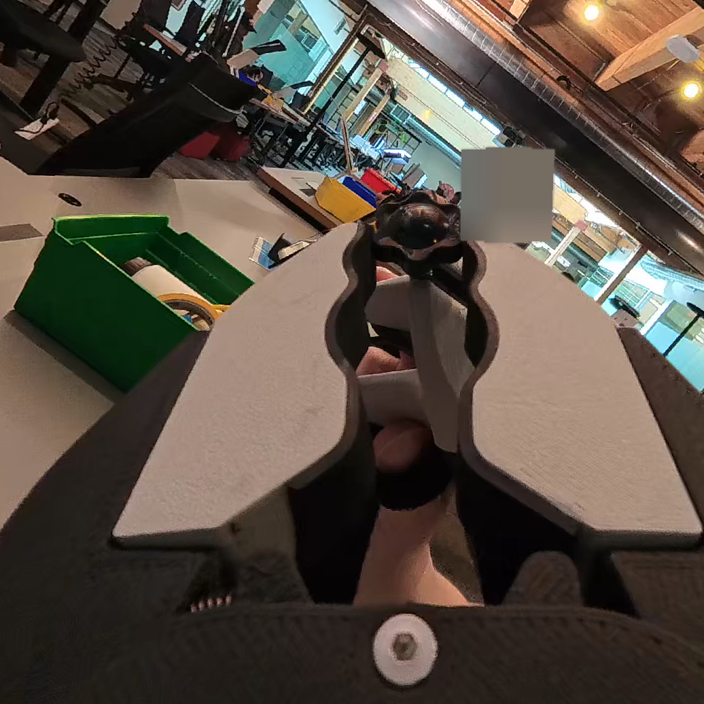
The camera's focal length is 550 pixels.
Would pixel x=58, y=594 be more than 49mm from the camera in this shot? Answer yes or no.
Yes.
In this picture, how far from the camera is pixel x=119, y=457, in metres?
0.079
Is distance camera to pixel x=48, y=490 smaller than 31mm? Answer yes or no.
No.
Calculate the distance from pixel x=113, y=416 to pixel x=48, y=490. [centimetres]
1.2
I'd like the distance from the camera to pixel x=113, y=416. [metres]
0.084
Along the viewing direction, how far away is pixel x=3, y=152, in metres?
1.413
